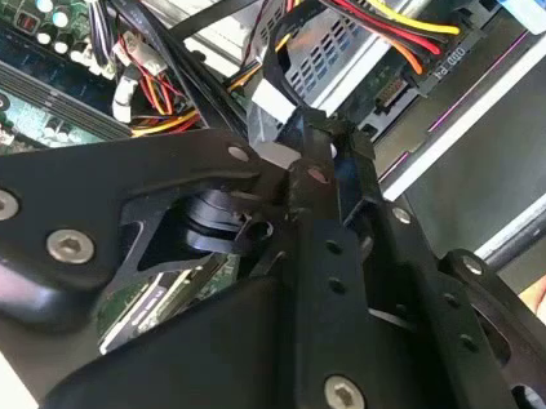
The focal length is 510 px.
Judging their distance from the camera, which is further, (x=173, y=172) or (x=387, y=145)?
(x=387, y=145)

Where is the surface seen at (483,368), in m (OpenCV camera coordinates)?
(0.032, 0.025, 0.079)

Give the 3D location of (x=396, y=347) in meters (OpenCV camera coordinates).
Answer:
(0.021, 0.024, 0.086)

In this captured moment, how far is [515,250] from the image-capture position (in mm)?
185

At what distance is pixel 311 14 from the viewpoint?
0.603ft

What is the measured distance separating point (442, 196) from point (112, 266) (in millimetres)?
208

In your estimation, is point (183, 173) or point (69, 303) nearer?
point (69, 303)

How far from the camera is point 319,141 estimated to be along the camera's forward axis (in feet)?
0.452

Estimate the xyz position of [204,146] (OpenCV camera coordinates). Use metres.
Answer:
(-0.014, -0.012, 0.108)

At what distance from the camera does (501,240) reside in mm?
187

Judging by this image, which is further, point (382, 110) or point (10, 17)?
point (10, 17)

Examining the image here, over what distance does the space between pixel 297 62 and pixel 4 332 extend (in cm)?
16.8

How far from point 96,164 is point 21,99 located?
24.5cm

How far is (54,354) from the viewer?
0.068 m

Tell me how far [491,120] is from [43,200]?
0.217 m

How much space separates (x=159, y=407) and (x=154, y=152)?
0.168 ft

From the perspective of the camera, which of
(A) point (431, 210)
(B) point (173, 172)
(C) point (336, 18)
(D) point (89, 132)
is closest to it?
(B) point (173, 172)

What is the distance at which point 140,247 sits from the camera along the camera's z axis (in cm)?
9.6

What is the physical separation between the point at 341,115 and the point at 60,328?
0.123m

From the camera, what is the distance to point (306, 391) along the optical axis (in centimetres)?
6.2

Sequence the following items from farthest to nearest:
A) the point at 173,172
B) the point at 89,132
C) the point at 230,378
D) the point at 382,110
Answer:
the point at 89,132 > the point at 382,110 > the point at 173,172 > the point at 230,378

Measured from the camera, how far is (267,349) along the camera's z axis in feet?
0.243

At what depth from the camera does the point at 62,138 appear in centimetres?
31.1
